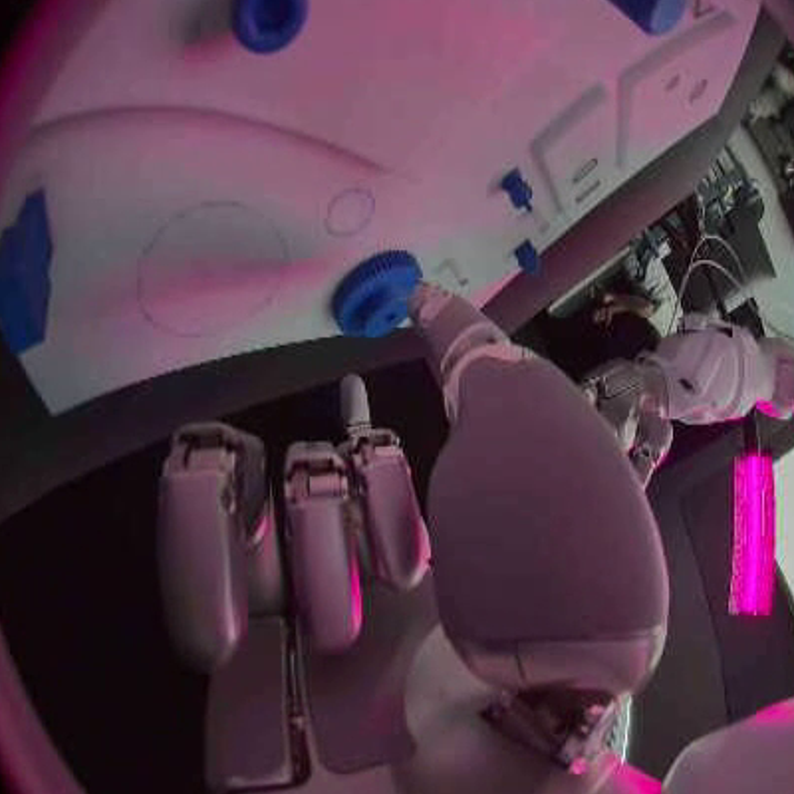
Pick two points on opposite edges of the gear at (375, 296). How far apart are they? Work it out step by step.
Real size: about 5.8 cm
Edge pixels: (335, 317), (422, 273)
Apparent size = sqrt((422 - 335)^2 + (317 - 273)^2) = 97 px
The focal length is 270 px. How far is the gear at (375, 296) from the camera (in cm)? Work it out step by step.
Distance = focal length * real size / apparent size = 270 * 5.8 / 97 = 16.1 cm
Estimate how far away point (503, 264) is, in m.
0.254
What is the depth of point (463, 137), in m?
0.095
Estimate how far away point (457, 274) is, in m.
0.220
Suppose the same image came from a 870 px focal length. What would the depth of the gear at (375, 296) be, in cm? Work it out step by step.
Distance = focal length * real size / apparent size = 870 * 5.8 / 97 = 52.0 cm
